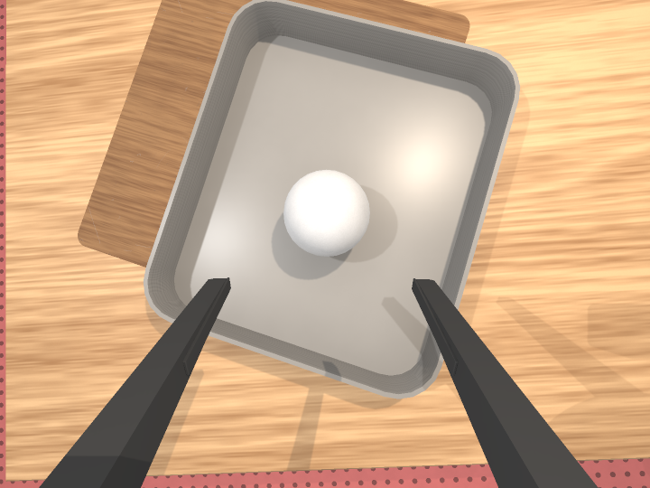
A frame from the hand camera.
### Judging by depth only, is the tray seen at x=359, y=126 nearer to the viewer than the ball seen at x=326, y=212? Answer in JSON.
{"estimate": false}

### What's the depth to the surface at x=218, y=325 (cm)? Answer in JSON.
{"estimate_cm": 23.1}

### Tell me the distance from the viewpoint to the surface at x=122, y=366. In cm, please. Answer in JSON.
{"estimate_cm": 25.3}

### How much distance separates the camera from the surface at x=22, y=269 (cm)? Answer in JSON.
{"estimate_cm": 26.5}

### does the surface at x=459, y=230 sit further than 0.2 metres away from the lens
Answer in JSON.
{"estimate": true}

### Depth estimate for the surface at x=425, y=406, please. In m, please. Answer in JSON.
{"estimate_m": 0.236}

